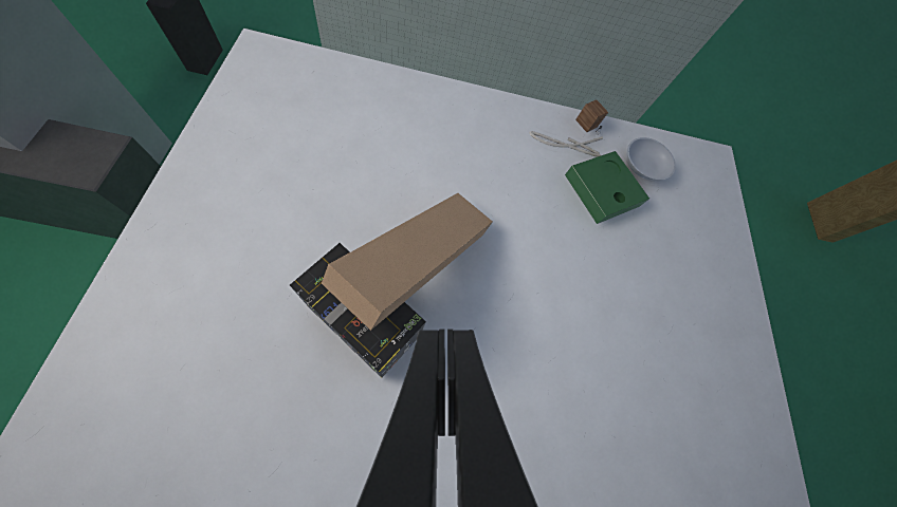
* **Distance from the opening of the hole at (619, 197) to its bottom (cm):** 1.3
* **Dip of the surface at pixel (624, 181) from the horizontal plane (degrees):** 0
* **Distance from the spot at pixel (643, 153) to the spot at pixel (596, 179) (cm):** 14.8
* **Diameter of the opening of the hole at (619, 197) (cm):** 2.0
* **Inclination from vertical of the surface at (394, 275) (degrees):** 61
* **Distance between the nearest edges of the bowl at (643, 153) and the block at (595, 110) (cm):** 6.3
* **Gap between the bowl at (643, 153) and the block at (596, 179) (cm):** 1.6
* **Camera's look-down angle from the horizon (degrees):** 66
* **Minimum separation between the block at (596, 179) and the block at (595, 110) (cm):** 6.5
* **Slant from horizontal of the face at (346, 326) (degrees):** 0
